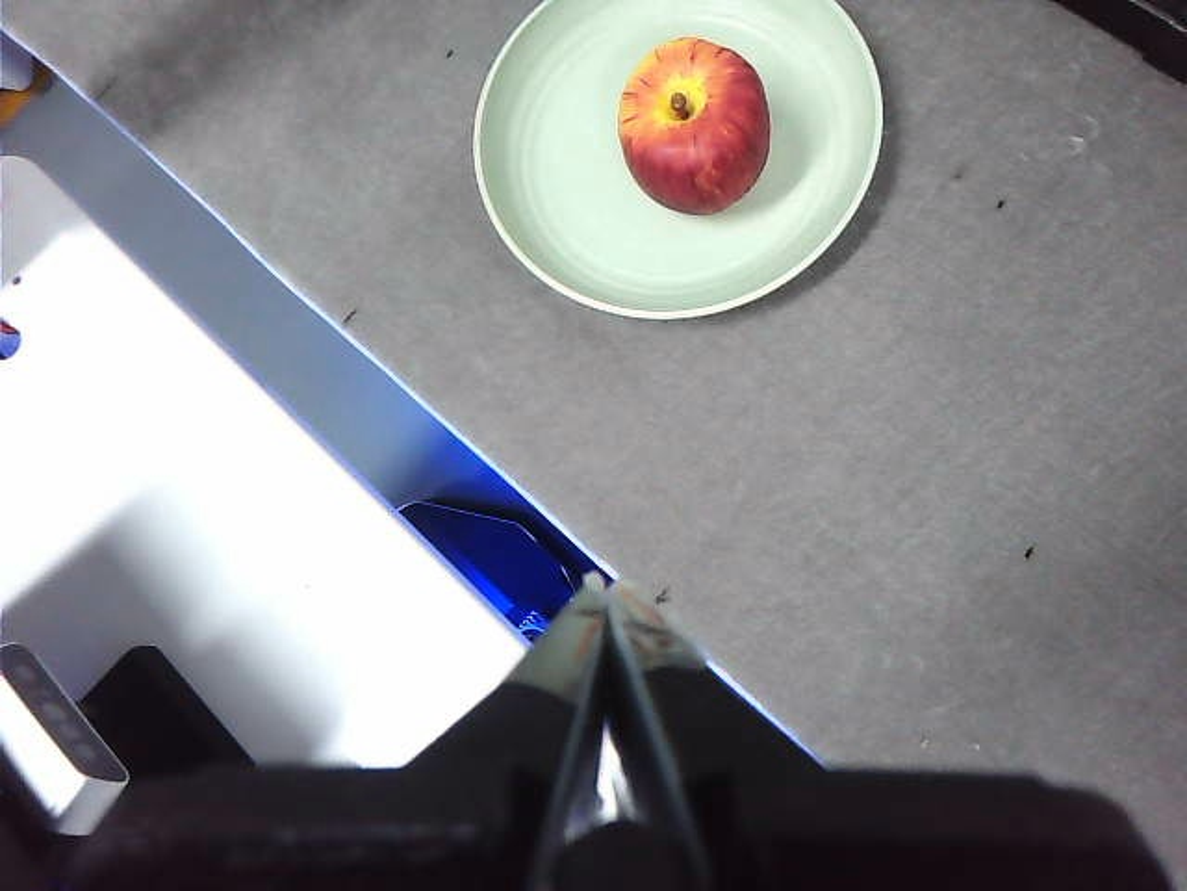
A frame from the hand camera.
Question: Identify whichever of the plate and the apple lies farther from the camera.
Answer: plate

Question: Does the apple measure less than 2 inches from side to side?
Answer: No.

